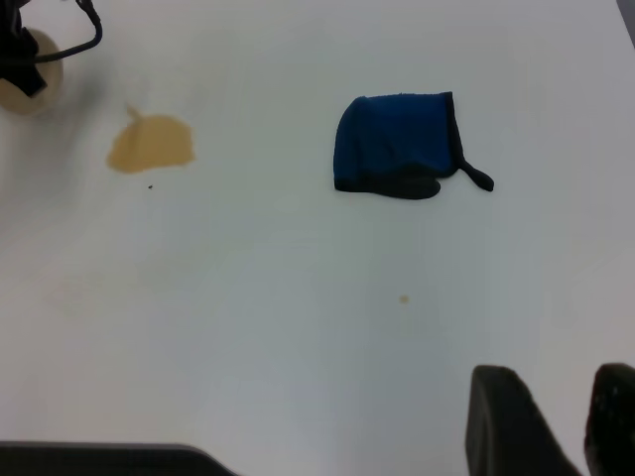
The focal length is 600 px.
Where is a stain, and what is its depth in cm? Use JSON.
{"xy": [155, 141], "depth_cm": 61.6}
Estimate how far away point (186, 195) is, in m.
0.58
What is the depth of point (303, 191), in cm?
57.9
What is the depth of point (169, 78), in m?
0.66
